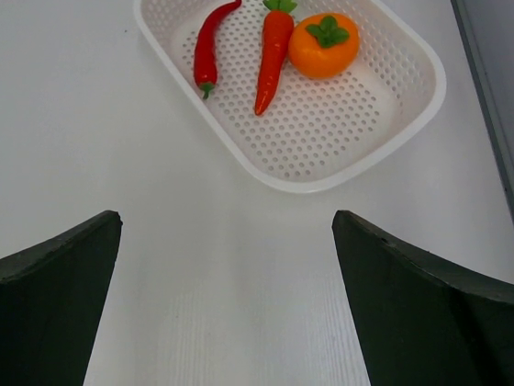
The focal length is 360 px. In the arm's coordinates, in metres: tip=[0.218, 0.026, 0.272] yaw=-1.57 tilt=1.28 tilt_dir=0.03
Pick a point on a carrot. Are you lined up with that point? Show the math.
Carrot: at (278, 22)
Going straight down, the gripper lands at: (250, 282)
Gap right in the picture ≈ 0.042 m
Gap up in the picture ≈ 0.310 m
Picture right, in the arm's axes = (cos(yaw), sin(yaw)) = (cos(-1.57), sin(-1.57)) = (0.001, -1.000)
Picture up, in the arm's axes = (-sin(yaw), cos(yaw)) = (1.000, 0.001)
Move = gap right · picture right + gap up · picture up = 0.042 · (0.001, -1.000) + 0.310 · (1.000, 0.001) = (0.310, -0.042) m
Target = tip + move = (0.218, 0.026) + (0.310, -0.042) = (0.528, -0.016) m
Length of the move = √(0.310² + (-0.042)²) = 0.313 m
Lined up (within 0.02 m)? 0.313 ≥ 0.02, so no
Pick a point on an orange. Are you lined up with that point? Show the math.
Orange: at (318, 62)
Going straight down, the gripper lands at: (250, 282)
Gap right in the picture ≈ 0.085 m
Gap up in the picture ≈ 0.244 m
Picture right, in the arm's axes = (cos(yaw), sin(yaw)) = (cos(-1.57), sin(-1.57)) = (0.001, -1.000)
Picture up, in the arm's axes = (-sin(yaw), cos(yaw)) = (1.000, 0.001)
Move = gap right · picture right + gap up · picture up = 0.085 · (0.001, -1.000) + 0.244 · (1.000, 0.001) = (0.244, -0.085) m
Target = tip + move = (0.218, 0.026) + (0.244, -0.085) = (0.462, -0.059) m
Length of the move = √(0.244² + (-0.085)²) = 0.258 m
Lined up (within 0.02 m)? 0.258 ≥ 0.02, so no
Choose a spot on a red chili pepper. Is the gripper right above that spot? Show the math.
Red chili pepper: at (205, 68)
Going straight down, the gripper lands at: (250, 282)
Gap right in the picture ≈ -0.053 m
Gap up in the picture ≈ 0.256 m
Picture right, in the arm's axes = (cos(yaw), sin(yaw)) = (cos(-1.57), sin(-1.57)) = (0.001, -1.000)
Picture up, in the arm's axes = (-sin(yaw), cos(yaw)) = (1.000, 0.001)
Move = gap right · picture right + gap up · picture up = -0.053 · (0.001, -1.000) + 0.256 · (1.000, 0.001) = (0.256, 0.053) m
Target = tip + move = (0.218, 0.026) + (0.256, 0.053) = (0.474, 0.079) m
Length of the move = √(0.256² + 0.053²) = 0.261 m
Lined up (within 0.02 m)? 0.261 ≥ 0.02, so no
